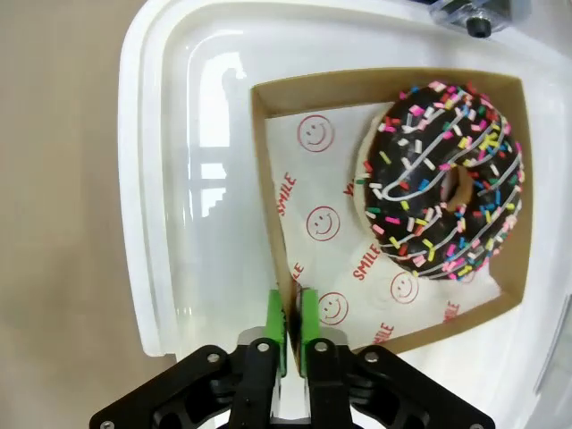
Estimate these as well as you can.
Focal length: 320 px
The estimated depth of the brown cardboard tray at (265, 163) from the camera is 14.3 centimeters.
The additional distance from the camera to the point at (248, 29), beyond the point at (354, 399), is 2.5 centimeters.
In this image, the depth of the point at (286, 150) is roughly 15.1 centimeters.
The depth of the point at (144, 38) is 11.2 centimeters.
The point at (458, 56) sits 15.0 centimeters from the camera.
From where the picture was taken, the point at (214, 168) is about 14.5 centimeters away.
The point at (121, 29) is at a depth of 13.1 centimeters.
